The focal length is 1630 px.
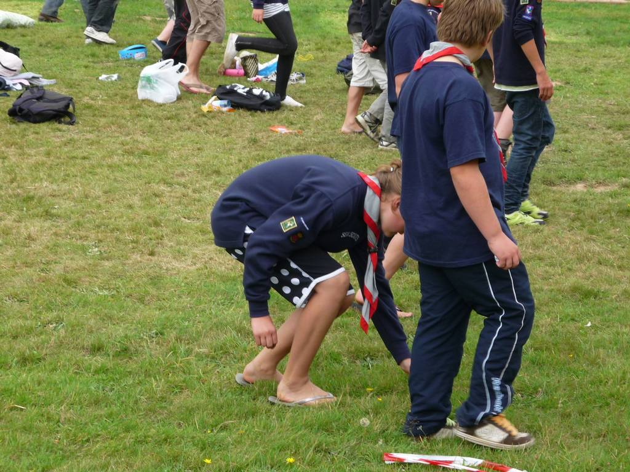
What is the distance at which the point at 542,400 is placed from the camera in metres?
6.96

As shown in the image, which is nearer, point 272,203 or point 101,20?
point 272,203

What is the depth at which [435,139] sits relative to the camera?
5.56 metres

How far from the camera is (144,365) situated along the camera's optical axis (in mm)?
7465

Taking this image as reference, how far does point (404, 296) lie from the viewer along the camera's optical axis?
9281 millimetres

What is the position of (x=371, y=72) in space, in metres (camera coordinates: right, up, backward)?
(0.55, 1.59, -15.84)

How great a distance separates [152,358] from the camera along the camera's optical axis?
7.63 metres

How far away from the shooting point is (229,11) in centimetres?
3287

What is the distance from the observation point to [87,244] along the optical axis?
10.6 m

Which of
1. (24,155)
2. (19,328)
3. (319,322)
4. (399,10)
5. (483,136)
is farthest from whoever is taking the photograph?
(24,155)

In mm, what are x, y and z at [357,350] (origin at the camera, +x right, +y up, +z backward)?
(209, -558, -7965)

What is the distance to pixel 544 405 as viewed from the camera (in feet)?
22.6

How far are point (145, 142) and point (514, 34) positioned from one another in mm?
5121

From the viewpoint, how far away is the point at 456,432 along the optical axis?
6230 millimetres

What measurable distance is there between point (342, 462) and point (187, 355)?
191 cm

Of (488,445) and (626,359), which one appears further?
(626,359)

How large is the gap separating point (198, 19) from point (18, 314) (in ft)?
35.1

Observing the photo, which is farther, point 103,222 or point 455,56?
point 103,222

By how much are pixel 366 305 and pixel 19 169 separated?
7.14 meters

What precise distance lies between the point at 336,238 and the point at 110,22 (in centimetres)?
1879

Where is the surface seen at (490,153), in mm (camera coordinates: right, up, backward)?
(610, 285, -5656)

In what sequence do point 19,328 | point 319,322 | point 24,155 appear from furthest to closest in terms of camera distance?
point 24,155 > point 19,328 > point 319,322

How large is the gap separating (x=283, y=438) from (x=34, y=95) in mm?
10774
